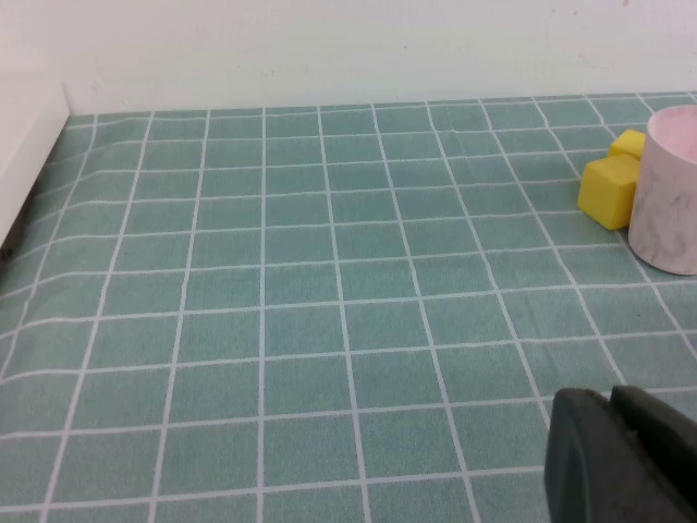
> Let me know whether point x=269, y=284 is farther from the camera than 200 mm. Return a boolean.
True
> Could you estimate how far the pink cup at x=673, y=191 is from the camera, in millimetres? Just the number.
388
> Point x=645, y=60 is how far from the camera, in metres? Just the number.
0.630
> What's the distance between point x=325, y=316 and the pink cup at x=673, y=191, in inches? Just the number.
8.5
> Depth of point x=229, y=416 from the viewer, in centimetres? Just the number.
34.4
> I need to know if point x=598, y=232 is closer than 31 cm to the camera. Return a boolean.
False
